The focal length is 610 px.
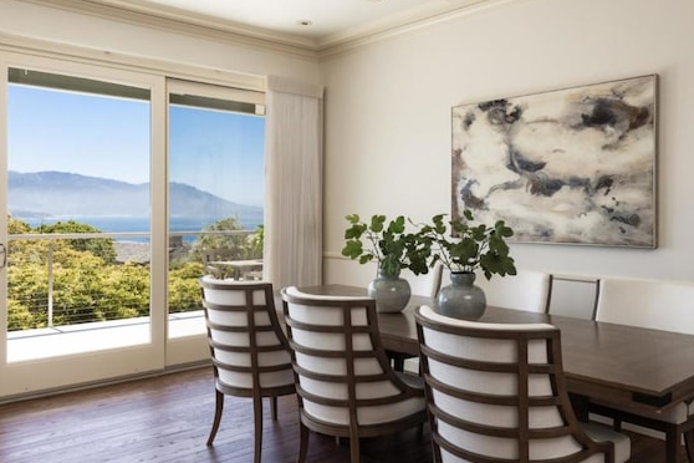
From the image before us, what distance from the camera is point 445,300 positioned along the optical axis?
9.28 ft

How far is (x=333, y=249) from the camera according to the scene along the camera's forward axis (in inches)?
213

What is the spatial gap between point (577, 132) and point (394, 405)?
6.69ft

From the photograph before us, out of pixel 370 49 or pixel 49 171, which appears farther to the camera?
pixel 370 49

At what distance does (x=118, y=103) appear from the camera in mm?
4535

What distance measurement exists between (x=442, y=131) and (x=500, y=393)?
2925 millimetres

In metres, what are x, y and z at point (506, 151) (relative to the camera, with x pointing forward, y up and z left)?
(3.95, 0.52, -1.04)

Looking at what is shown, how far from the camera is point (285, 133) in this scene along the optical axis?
5.15 m

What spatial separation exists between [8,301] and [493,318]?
3.17 m

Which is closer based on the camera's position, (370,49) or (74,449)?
(74,449)

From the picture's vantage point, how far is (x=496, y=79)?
160 inches

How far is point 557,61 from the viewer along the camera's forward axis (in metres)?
3.72

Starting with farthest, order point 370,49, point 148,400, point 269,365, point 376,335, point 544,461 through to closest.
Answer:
point 370,49, point 148,400, point 269,365, point 376,335, point 544,461

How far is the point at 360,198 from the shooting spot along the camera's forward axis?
16.9ft

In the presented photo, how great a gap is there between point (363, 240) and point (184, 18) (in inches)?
86.7

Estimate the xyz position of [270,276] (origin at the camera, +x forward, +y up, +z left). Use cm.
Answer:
(511, -38, 64)

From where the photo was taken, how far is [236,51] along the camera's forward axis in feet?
16.1

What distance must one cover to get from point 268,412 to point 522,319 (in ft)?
5.83

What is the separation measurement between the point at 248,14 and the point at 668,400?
3.90 m

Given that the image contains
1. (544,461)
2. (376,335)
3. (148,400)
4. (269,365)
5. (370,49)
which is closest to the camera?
(544,461)

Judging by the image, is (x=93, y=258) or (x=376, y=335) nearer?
(x=376, y=335)

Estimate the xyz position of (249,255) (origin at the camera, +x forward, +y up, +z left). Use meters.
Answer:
(5.27, -0.21, 0.84)

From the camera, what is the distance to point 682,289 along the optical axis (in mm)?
2723
